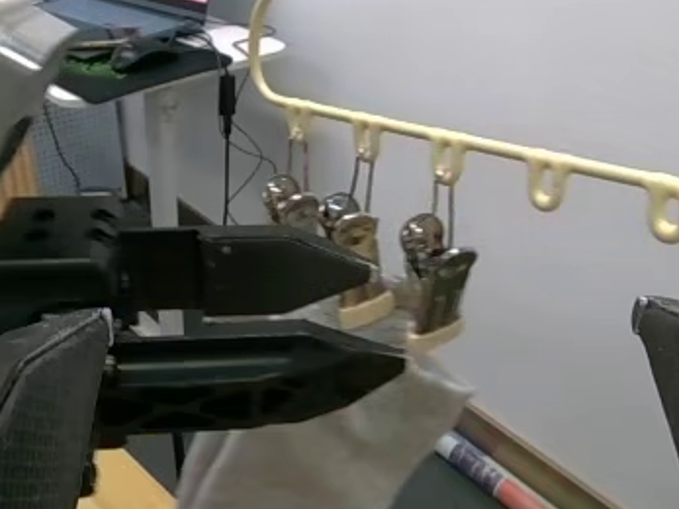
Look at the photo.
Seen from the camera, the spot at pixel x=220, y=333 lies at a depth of 176 mm.
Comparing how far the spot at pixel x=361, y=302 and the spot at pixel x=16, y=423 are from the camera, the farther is the spot at pixel x=361, y=302.
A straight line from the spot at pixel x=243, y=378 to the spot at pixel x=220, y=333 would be 15 mm long.
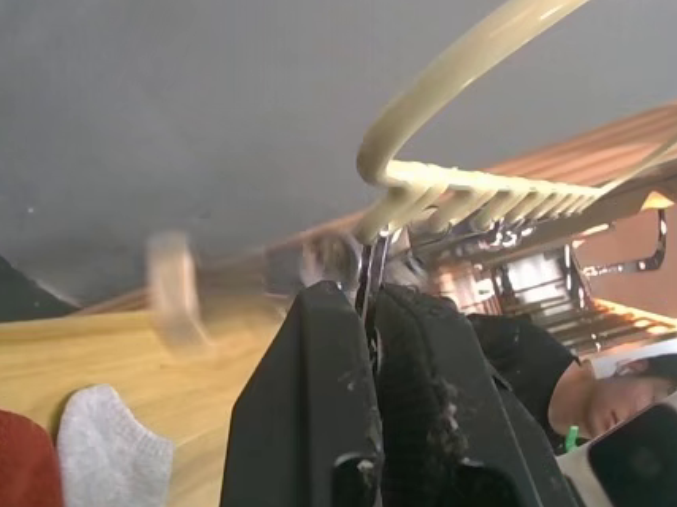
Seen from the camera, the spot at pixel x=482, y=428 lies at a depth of 66 mm.
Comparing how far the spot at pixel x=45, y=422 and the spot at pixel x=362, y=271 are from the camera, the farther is the spot at pixel x=45, y=422.
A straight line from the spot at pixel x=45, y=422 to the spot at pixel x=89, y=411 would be 28 mm long.
